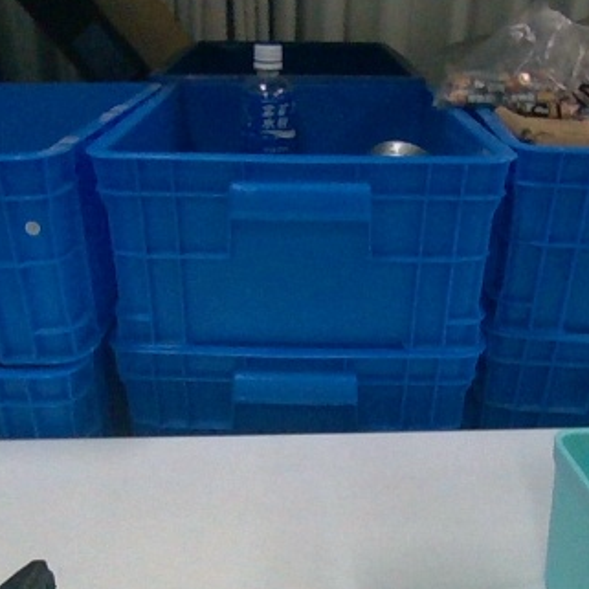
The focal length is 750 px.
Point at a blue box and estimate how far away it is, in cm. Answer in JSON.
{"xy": [331, 246], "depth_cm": 56.9}
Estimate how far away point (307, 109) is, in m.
0.896
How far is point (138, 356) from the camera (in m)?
0.618
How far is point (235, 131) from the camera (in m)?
0.897
